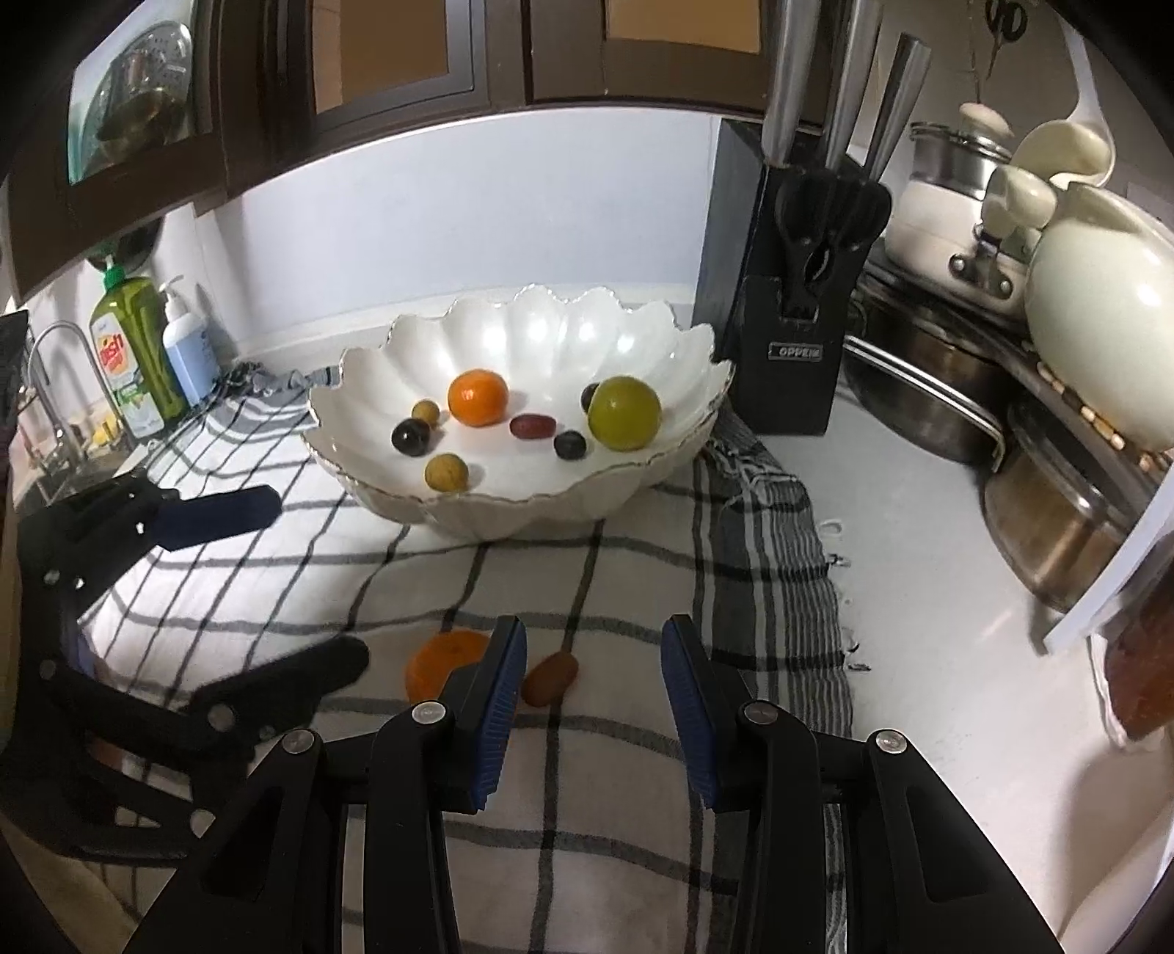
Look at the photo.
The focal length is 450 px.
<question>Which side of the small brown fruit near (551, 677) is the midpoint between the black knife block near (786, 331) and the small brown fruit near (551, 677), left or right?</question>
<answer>Right.</answer>
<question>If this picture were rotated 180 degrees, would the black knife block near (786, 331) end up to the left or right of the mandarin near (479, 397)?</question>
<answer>Left.</answer>
